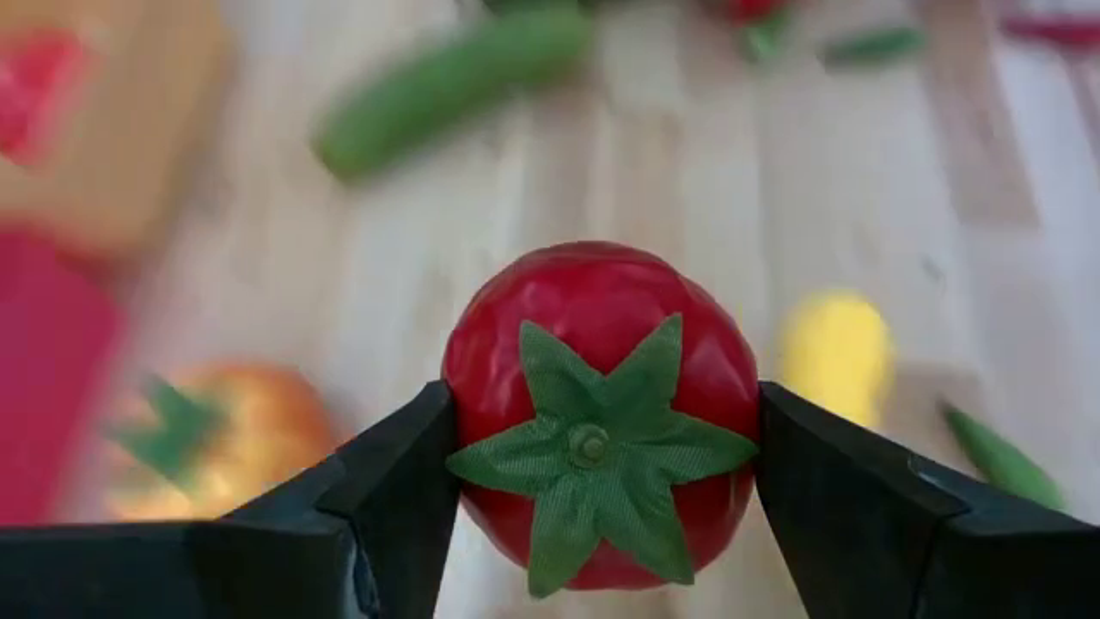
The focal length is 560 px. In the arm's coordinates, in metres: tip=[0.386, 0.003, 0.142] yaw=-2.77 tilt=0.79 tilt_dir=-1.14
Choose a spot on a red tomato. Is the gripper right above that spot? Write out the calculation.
Red tomato: at (598, 404)
Where the gripper would land: (606, 412)
Offset right in the image ~ -0.002 m
Offset up in the image ~ -0.005 m
Image right, in the arm's axes = (cos(yaw), sin(yaw)) = (cos(-2.77), sin(-2.77)) = (-0.932, -0.363)
Image up, in the arm's axes = (-sin(yaw), cos(yaw)) = (0.363, -0.932)
Move = offset right * image right + offset up * image up = -0.002 * (-0.932, -0.363) + (-0.005) * (0.363, -0.932) = (0.000, 0.005) m
Target = tip + move = (0.386, 0.003) + (0.000, 0.005) = (0.386, 0.008) m
Distance to move = sqrt(0.000**2 + 0.005**2) = 0.005 m
Lined up (within 0.02 m)? 0.005 < 0.02, so yes
